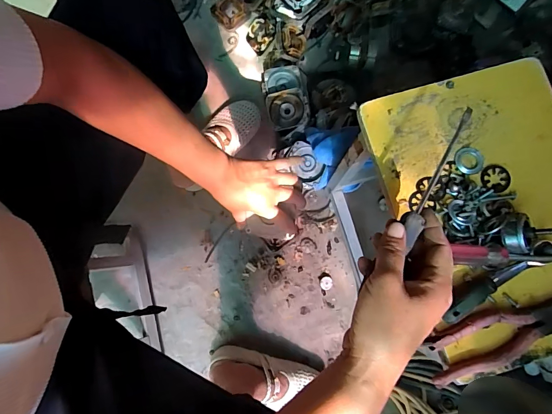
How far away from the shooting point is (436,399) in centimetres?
76.6

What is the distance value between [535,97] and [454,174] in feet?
0.451

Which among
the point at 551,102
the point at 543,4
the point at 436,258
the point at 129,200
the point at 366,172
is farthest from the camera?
the point at 543,4

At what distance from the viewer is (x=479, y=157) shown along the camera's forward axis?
0.427 metres

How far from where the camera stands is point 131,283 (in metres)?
0.812

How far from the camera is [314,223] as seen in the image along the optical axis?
842 millimetres

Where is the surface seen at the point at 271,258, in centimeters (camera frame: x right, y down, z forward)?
(-0.9, 11.7, 82.1)

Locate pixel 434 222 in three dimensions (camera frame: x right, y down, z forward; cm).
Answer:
(14.1, 1.4, 32.4)

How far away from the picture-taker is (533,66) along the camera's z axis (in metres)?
0.434

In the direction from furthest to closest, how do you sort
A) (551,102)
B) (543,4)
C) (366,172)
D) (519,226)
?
(543,4) → (366,172) → (551,102) → (519,226)

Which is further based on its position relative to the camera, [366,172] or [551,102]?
[366,172]

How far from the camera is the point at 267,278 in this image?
812mm

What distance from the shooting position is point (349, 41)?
0.855 m

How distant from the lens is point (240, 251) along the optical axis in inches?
32.28

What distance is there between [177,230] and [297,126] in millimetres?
355

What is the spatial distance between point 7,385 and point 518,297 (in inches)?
18.70

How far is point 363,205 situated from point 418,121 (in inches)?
16.68

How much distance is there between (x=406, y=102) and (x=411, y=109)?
1.0cm

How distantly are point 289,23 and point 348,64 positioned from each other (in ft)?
0.552

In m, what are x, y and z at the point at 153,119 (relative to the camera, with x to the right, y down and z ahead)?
(-0.133, -0.095, 0.393)

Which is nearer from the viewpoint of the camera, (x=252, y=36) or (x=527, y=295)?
(x=527, y=295)

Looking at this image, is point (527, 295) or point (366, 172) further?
point (366, 172)

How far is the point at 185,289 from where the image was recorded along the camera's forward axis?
806 mm
